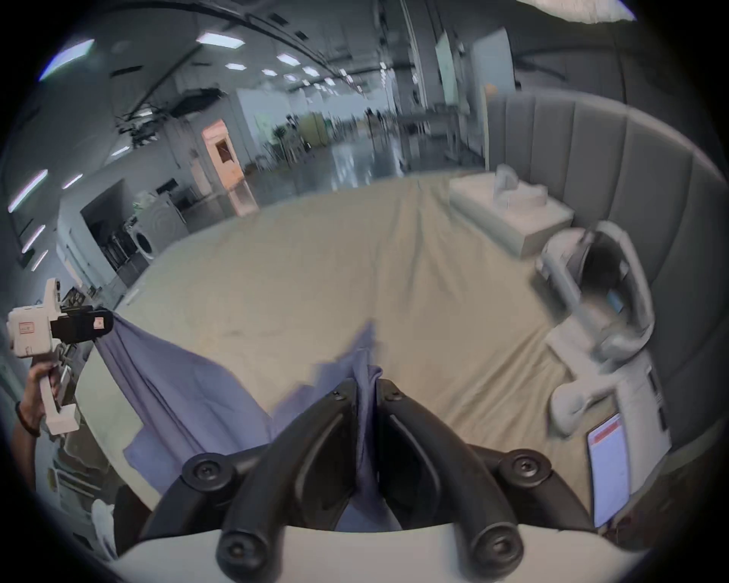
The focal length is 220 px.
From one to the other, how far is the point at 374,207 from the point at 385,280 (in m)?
0.360

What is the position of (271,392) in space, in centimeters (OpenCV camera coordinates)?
(-13.8, 14.9, 28.0)

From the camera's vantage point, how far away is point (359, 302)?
0.378m

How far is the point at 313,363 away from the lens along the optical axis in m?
0.308

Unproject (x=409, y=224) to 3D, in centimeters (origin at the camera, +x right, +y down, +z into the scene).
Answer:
(11.8, -17.5, 54.1)

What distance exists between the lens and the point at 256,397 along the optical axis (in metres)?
0.275

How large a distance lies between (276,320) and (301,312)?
5.2 centimetres

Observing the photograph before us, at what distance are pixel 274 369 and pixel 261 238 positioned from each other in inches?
20.57

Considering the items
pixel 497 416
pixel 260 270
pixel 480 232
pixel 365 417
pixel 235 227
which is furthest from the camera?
pixel 235 227

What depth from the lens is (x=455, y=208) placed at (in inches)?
20.81

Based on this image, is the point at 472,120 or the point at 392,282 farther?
the point at 472,120

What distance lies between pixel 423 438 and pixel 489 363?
0.250m

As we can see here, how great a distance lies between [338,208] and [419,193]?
0.287m

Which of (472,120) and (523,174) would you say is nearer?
(523,174)

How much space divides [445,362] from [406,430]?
0.231 m

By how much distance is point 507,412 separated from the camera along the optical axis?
0.201 meters

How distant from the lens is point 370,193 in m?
0.776

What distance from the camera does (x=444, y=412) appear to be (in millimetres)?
225

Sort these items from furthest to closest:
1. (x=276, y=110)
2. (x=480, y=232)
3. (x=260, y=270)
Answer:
(x=276, y=110) → (x=260, y=270) → (x=480, y=232)

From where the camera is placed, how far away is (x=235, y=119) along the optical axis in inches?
165.37

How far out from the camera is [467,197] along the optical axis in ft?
1.568

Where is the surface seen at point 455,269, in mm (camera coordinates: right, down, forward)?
(175, -44, 393)

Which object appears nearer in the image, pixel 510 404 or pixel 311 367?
pixel 510 404
